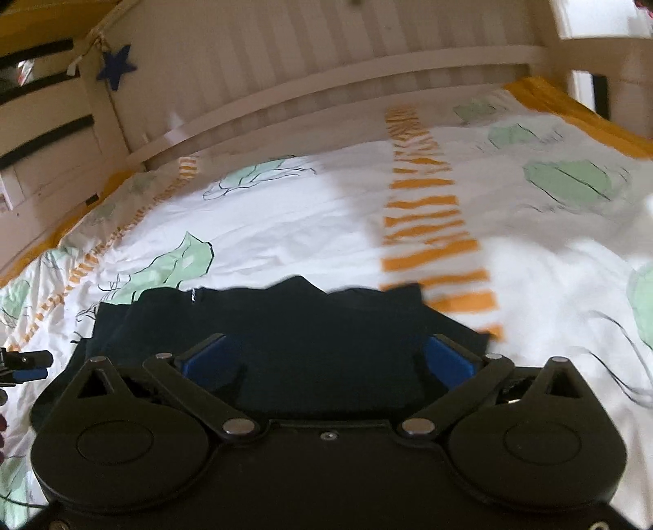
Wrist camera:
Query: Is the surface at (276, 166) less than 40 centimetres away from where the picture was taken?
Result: no
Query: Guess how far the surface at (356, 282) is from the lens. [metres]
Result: ~0.299 metres
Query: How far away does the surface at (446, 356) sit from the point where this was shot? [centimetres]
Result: ~10.6 centimetres
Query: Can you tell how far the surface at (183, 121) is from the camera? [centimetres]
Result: ~109.8 centimetres
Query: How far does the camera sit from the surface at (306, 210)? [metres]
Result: ~0.478 metres
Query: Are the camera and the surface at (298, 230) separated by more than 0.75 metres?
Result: no
